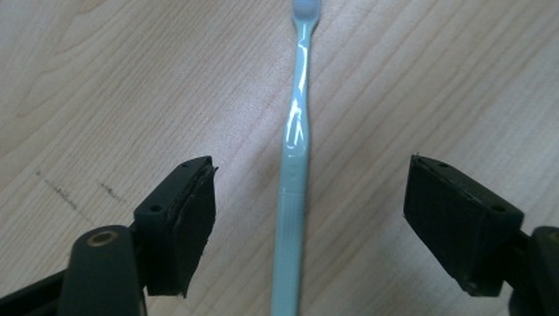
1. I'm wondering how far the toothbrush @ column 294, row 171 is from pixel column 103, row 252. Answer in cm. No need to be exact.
Looks like 8 centimetres.
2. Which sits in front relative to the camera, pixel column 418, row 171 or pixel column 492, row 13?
Pixel column 418, row 171, I think.
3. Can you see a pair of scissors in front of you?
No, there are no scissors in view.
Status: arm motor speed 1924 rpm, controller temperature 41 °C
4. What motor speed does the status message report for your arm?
1924 rpm
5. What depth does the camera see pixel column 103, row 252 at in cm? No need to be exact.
Its depth is about 6 centimetres.
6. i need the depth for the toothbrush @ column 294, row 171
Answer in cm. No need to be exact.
Its depth is about 13 centimetres.
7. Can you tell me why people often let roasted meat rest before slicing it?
Resting helps the meat hold on to its juices, so it stays moist when it is cut.
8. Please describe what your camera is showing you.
I see a pale wood-grain surface with a light blue, glossy handle lying on it, which looks like part of a toothbrush. Two black gripper fingers are at the left and right of the view, and there are a few dark marks on the surface at the left.
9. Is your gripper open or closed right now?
My gripper is open, with a wide gap between its two fingers.
